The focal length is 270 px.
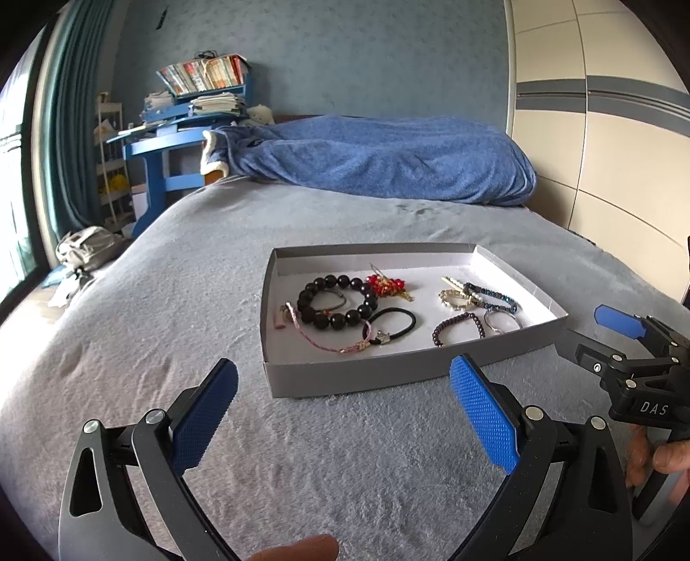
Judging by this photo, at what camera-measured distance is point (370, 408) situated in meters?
0.17

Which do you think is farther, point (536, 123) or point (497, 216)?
point (536, 123)

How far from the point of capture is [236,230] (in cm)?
46.2

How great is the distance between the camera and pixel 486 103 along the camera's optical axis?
4.803 ft

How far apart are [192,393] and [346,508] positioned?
0.10 meters

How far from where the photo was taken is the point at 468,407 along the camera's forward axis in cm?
8.9

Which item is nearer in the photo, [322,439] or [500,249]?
[322,439]

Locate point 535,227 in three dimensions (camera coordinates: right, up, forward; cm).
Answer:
(63.8, 19.4, 70.8)

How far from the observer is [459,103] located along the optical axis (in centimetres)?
147.3

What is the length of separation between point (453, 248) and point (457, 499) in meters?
0.32

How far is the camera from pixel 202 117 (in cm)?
95.9

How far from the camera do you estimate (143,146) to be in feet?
3.40

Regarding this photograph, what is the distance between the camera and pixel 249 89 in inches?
49.55

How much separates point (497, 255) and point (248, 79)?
67.05 inches

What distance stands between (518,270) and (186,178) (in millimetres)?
1860

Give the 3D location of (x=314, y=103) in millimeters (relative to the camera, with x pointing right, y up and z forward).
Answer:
(-203, 1184, 1437)

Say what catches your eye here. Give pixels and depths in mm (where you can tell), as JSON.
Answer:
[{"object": "silver ring bangle", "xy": [503, 319]}, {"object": "red bead charm", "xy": [385, 286], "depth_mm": 295}, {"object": "wardrobe", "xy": [604, 108]}, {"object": "pink cord bracelet", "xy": [318, 339]}, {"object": "blue beaded bracelet", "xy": [497, 295]}, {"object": "dark purple bead bracelet", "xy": [457, 328]}]

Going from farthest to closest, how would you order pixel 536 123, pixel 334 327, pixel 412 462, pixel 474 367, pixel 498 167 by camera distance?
1. pixel 536 123
2. pixel 498 167
3. pixel 334 327
4. pixel 412 462
5. pixel 474 367
